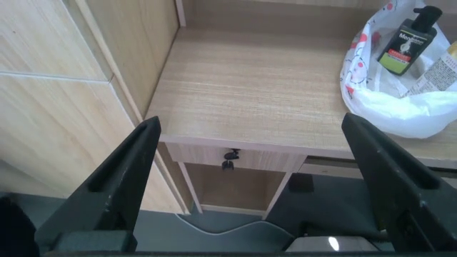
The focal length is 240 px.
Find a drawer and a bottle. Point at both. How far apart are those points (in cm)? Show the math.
Drawer: at (189, 153), depth ≈ 50.4 cm
Bottle: at (415, 35), depth ≈ 44.4 cm
Offset across the image ≈ 49.4 cm
Depth offset = 50.4 - 44.4 = 6.0 cm
Distance = √(offset across the image² + depth offset²) = √(49.4² + 6.0²) = 49.8 cm
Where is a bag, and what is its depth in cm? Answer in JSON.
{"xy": [413, 116], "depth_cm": 37.7}
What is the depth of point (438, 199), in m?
0.076
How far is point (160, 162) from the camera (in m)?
0.583
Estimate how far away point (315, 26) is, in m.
0.615
